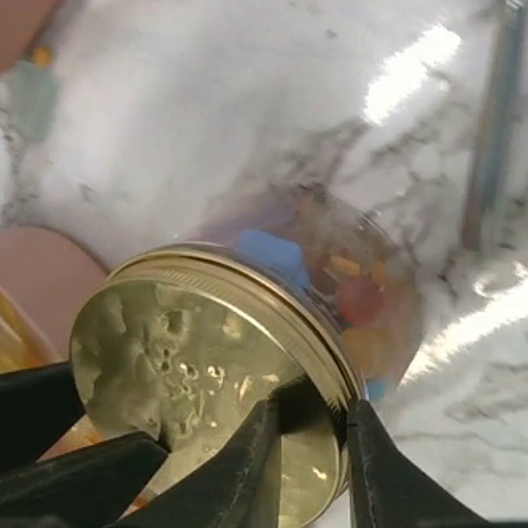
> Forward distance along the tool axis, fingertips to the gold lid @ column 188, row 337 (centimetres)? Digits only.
1.4
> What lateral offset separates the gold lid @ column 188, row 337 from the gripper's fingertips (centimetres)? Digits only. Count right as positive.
-3.1
